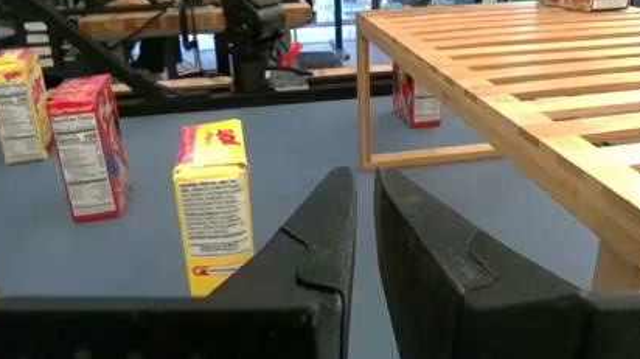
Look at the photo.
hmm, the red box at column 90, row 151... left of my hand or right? Left
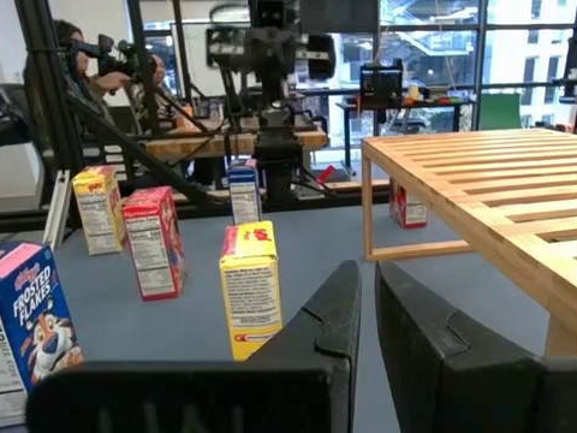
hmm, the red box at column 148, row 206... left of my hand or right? Left
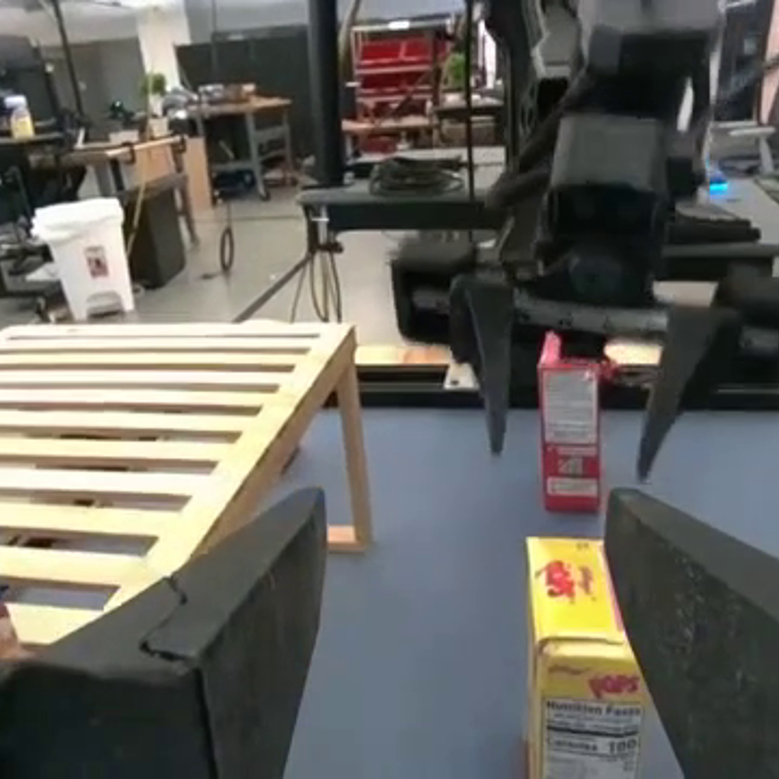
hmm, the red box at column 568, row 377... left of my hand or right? Right
